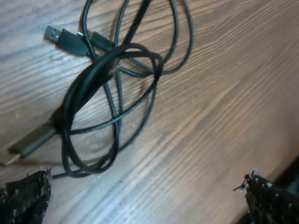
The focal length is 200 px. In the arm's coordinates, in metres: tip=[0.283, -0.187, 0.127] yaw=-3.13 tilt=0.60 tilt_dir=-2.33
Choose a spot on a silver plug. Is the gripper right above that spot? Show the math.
Silver plug: at (60, 37)
Going straight down, the gripper lands at: (95, 137)
Offset right in the image ≈ -0.034 m
Offset up in the image ≈ 0.101 m
Image right, in the arm's axes = (cos(yaw), sin(yaw)) = (cos(-3.13), sin(-3.13)) = (-1.000, -0.012)
Image up, in the arm's axes = (-sin(yaw), cos(yaw)) = (0.012, -1.000)
Move = offset right × image right + offset up × image up = -0.034 × (-1.000, -0.012) + 0.101 × (0.012, -1.000) = (0.035, -0.101) m
New position = tip + move = (0.283, -0.187) + (0.035, -0.101) = (0.318, -0.288) m
Distance to move = √(0.035² + (-0.101)²) = 0.107 m
Lined up (within 0.02 m)? 0.107 ≥ 0.02, so no
